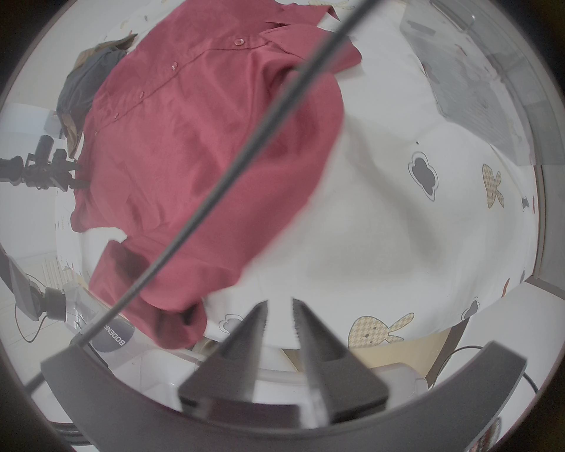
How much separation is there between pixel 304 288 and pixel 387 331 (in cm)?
11.6

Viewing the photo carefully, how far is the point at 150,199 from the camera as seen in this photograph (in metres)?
0.138

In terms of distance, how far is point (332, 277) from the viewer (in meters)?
0.131

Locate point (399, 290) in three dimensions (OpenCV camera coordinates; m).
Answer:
(0.118, 0.063, 0.123)

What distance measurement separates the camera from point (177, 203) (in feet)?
0.438

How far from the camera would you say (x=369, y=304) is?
0.130m

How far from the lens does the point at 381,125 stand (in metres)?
0.112

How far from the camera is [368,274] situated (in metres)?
0.126

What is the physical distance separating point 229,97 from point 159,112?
107 millimetres

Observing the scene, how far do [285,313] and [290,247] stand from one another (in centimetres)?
7.0

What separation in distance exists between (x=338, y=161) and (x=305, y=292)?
122mm

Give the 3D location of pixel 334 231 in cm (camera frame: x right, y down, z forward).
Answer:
(4.5, 0.4, 12.6)

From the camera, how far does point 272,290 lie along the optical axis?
141 mm

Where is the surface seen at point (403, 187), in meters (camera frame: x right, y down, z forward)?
(0.110, -0.035, 0.114)

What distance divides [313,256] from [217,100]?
0.183 metres

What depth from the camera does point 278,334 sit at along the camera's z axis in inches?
5.78

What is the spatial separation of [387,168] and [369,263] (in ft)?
0.287

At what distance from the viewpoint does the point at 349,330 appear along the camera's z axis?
5.34 inches
